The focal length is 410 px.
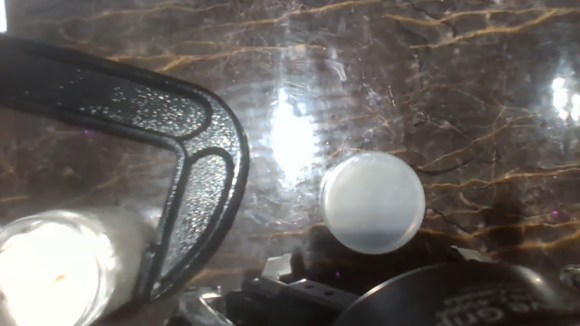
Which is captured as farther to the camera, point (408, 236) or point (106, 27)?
point (106, 27)

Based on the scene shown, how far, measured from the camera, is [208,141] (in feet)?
0.86

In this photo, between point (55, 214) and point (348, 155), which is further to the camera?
point (348, 155)

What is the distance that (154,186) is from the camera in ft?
0.91

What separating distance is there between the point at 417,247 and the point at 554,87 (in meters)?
0.14

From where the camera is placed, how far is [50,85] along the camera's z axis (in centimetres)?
27.0

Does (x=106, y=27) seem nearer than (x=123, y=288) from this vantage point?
No

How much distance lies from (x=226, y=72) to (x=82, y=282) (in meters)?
0.15

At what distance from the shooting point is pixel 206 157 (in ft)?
0.86

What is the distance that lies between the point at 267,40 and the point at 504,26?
161 millimetres

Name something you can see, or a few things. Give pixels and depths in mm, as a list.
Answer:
- jar (54, 267): 204 mm

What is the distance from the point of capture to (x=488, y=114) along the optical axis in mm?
276

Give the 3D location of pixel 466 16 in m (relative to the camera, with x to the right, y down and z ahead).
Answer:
(0.116, -0.102, 0.281)

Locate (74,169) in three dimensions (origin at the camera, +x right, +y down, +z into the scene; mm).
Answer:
(-149, 3, 277)

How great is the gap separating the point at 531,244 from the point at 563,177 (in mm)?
50

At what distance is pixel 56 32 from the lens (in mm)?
284

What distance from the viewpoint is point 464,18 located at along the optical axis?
281mm

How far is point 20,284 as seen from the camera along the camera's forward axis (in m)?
0.20
